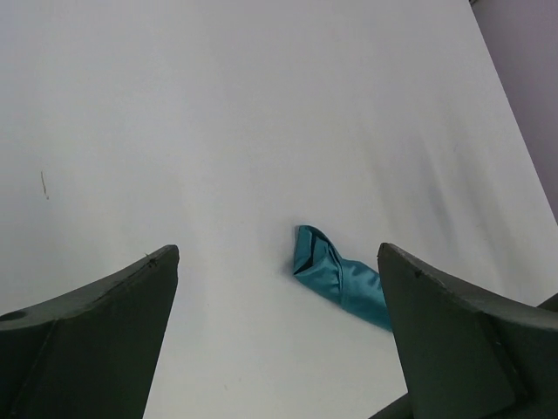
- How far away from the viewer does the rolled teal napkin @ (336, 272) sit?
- 36.1 centimetres
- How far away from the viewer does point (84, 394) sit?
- 7.9 centimetres
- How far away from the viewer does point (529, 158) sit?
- 71.8 centimetres
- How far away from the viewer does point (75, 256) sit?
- 29.1 centimetres
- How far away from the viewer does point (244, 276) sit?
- 35.8 centimetres
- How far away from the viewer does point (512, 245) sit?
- 60.3 centimetres
